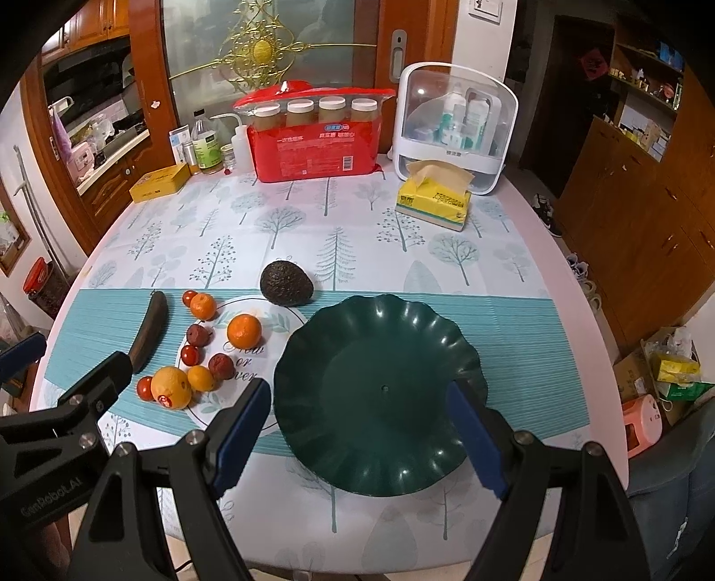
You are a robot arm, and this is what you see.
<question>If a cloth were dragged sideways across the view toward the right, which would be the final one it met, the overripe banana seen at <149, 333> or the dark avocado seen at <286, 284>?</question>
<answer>The dark avocado</answer>
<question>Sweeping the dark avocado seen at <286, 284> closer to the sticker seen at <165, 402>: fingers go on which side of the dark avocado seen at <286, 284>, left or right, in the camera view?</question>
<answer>Right</answer>
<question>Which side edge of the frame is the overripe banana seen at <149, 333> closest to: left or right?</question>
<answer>Left</answer>
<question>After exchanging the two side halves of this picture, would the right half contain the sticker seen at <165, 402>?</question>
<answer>Yes</answer>
